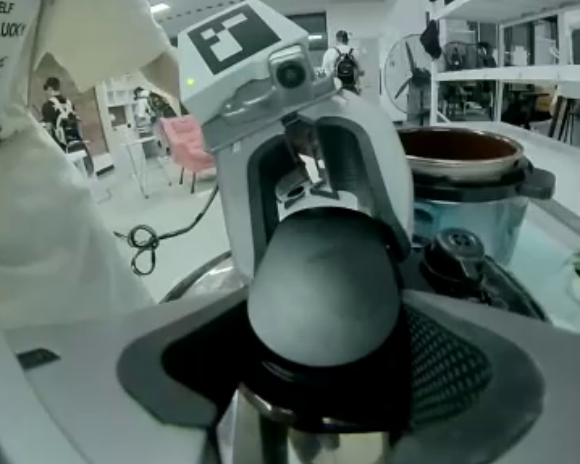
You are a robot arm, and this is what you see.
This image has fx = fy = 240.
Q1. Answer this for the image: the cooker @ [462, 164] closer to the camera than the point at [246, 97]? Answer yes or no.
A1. no

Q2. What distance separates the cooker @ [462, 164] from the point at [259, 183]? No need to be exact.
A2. ~0.20 m

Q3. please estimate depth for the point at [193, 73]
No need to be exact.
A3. Estimated at 0.14 m.

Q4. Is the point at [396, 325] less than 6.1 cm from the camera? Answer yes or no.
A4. no

